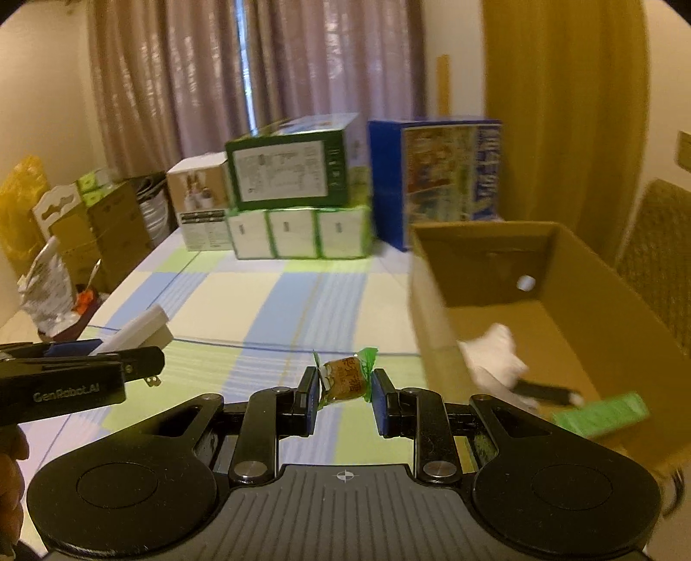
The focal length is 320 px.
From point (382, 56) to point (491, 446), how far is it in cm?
155.3

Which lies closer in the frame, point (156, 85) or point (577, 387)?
point (577, 387)

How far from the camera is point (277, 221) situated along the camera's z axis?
53.3 cm

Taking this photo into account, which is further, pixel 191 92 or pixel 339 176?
pixel 191 92

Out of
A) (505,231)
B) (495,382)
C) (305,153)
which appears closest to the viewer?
(495,382)

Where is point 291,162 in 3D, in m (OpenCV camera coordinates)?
(-0.083, -0.214, 0.474)

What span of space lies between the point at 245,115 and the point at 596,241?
4.904 feet

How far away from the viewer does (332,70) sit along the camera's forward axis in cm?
116.0

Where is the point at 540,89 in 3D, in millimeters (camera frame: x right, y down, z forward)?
(432, -464, 505)

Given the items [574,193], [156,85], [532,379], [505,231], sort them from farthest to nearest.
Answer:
1. [156,85]
2. [574,193]
3. [505,231]
4. [532,379]

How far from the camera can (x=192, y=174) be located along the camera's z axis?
0.528m

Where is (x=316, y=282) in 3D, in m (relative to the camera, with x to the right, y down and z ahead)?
(-0.045, -0.027, 0.516)

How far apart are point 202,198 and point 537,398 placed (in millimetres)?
623

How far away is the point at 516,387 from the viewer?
0.308 meters

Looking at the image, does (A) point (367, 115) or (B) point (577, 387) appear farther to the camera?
(A) point (367, 115)

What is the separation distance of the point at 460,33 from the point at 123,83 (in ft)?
5.671

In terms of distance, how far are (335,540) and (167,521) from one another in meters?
0.028

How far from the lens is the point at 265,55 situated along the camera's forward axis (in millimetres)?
1117

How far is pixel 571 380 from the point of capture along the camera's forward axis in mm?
310

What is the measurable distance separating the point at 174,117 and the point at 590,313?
1.790 metres

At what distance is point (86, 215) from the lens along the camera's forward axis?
890 millimetres

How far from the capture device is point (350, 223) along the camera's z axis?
1.706 ft

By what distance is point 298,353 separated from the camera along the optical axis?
396 millimetres
